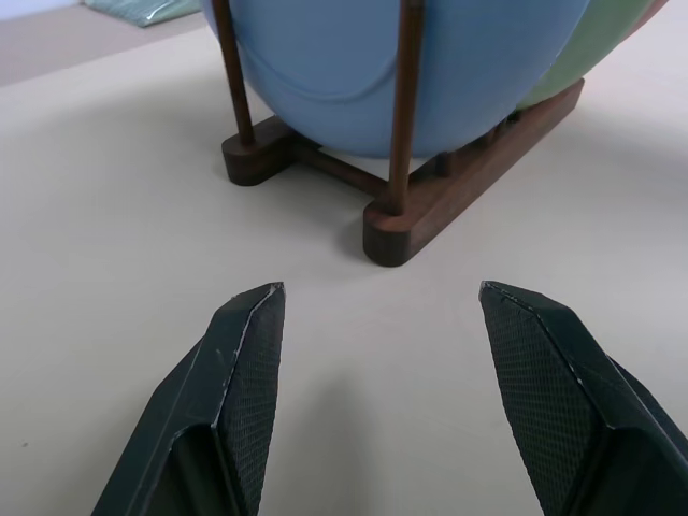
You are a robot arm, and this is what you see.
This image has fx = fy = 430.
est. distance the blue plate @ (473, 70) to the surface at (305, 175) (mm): 110
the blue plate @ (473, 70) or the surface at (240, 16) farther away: surface at (240, 16)
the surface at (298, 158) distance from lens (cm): 23
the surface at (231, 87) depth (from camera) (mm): 196
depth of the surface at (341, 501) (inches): 4
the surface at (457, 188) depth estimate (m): 0.19
